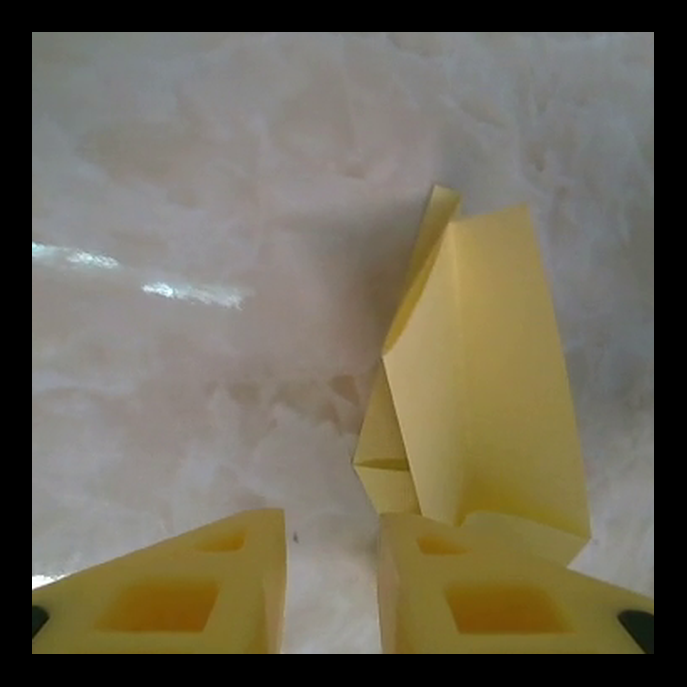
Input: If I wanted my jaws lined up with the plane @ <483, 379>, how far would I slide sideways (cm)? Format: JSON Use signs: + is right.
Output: {"right_cm": 5}
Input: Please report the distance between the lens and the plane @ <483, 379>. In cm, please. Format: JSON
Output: {"value_cm": 20}
